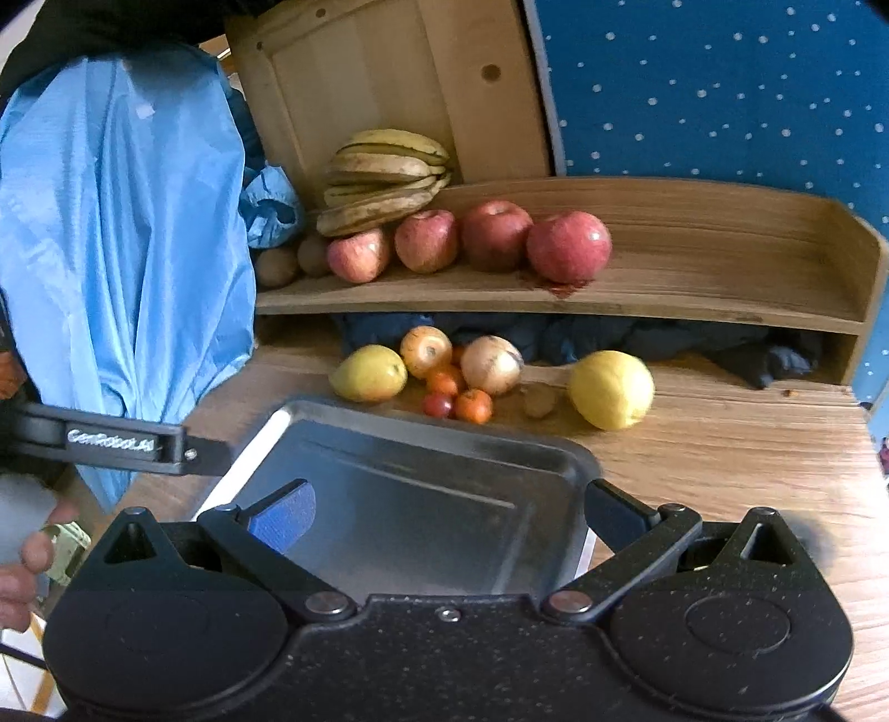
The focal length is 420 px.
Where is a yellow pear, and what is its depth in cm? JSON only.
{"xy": [368, 372], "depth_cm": 34.3}
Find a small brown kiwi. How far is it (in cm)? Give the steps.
Position in the image: (538, 400)
Edge pixels: (540, 382), (540, 419)
Span in the image = 419 − 382 = 37 px
True span ≈ 2.7 cm
Depth = focal length × true span ÷ span in the image = 420 × 2.7 ÷ 37 = 30.6 cm
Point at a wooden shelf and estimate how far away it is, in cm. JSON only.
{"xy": [723, 288], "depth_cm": 27.6}
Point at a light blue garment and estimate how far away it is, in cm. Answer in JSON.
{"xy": [123, 249], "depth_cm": 32.3}
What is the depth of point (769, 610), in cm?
4.3
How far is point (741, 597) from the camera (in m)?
0.05
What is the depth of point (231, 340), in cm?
45.4
